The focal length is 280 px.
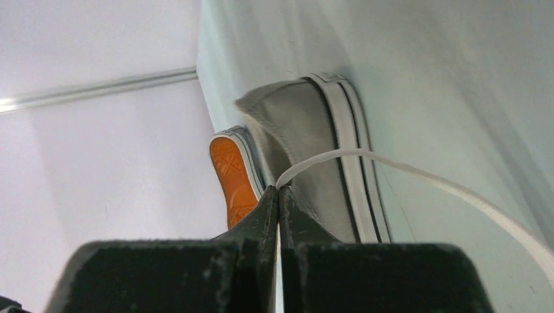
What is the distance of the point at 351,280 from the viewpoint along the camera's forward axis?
1.21 inches

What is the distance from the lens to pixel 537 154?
0.106 m

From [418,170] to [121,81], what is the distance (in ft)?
2.697

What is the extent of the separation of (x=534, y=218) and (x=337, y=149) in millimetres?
102

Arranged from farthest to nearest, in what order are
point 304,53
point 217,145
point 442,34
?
point 217,145, point 304,53, point 442,34

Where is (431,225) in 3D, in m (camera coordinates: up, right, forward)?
(-0.040, 0.089, 0.163)

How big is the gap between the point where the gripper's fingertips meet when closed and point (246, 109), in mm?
71

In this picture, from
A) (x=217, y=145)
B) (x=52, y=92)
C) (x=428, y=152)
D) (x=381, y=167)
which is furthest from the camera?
(x=52, y=92)

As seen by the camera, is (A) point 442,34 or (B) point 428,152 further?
(B) point 428,152

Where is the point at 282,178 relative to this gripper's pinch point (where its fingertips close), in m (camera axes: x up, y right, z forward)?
(0.003, 0.003, 0.038)

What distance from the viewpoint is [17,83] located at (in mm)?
633

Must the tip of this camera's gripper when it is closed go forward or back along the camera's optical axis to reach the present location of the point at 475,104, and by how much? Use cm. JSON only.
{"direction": "back", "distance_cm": 2.8}

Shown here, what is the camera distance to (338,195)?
0.195 metres

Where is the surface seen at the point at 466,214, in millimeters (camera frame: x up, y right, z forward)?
(-29, 94, 140)

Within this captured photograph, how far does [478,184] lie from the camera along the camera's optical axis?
0.131 m

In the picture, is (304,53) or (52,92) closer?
(304,53)

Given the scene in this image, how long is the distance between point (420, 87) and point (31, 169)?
2.939ft

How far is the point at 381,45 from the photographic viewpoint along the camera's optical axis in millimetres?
162

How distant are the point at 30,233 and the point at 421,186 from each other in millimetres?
883

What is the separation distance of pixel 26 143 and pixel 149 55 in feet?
1.283

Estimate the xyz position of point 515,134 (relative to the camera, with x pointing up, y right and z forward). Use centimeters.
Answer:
(0.9, 9.4, 11.1)

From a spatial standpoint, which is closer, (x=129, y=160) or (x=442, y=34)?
(x=442, y=34)

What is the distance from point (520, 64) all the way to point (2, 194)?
962 mm

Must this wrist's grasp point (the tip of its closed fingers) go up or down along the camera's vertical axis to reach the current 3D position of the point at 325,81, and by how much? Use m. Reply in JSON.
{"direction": "up", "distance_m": 0.069}

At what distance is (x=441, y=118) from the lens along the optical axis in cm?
13.9

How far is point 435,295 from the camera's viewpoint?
1.17 inches

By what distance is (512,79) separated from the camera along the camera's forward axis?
0.351 feet
